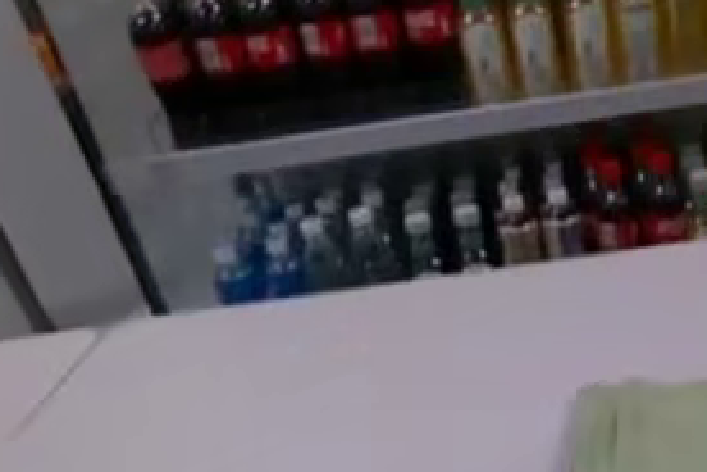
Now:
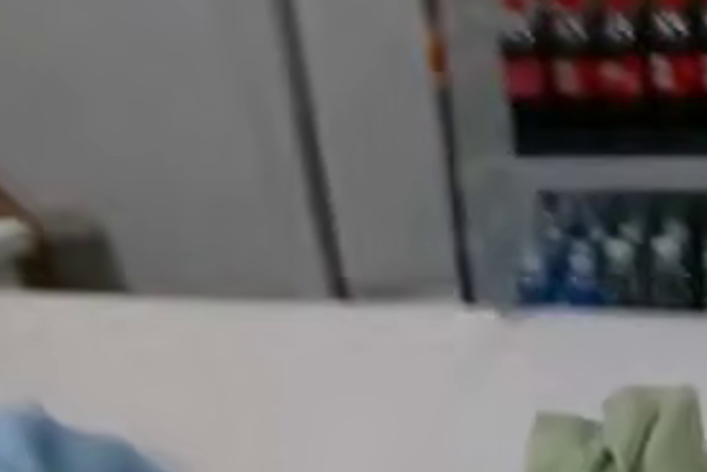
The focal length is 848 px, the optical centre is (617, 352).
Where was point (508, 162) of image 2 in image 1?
[170, 157]
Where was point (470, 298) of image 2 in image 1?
[159, 308]
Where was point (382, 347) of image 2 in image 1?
out of view
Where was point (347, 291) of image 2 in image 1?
[50, 323]
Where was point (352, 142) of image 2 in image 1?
[7, 155]
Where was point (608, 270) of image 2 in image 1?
[307, 250]
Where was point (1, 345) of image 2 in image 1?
out of view
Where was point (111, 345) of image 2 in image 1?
out of view
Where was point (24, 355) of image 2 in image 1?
out of view
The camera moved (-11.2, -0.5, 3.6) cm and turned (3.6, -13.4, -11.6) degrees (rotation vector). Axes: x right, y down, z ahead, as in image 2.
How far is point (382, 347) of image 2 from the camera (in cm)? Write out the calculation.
In image 1: out of view, so can't triangulate
Depth ≈ 52.1 cm
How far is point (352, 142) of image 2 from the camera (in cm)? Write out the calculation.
In image 1: (7, 155)
Lens distortion: too large to triangulate
Depth ≈ 191.1 cm
